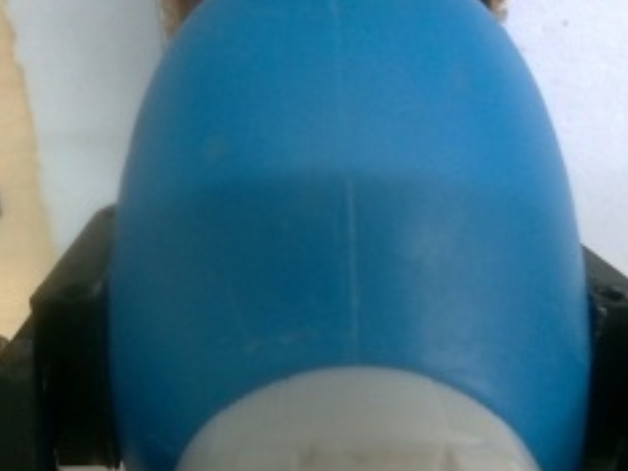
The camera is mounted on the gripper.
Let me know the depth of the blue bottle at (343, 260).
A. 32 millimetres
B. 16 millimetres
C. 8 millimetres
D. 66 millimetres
D
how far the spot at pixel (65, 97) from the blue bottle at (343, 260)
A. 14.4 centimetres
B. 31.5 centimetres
B
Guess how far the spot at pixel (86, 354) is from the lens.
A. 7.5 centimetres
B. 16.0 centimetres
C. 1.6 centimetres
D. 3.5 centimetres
A
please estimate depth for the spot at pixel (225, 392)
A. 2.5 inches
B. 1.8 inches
A
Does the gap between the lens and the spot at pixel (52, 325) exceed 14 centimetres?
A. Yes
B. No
B
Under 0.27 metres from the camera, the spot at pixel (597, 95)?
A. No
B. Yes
A
